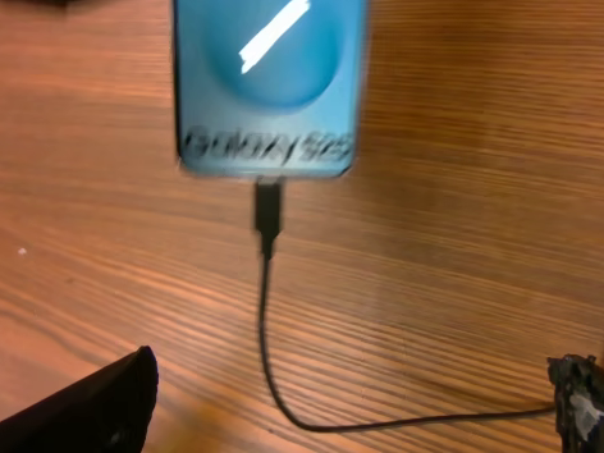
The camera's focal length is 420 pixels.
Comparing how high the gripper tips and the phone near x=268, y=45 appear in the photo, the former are lower.
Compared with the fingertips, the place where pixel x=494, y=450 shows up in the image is lower.
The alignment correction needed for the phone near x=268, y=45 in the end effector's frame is 3.0 centimeters left and 6.7 centimeters up.
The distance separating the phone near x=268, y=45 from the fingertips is 10.6 centimeters.
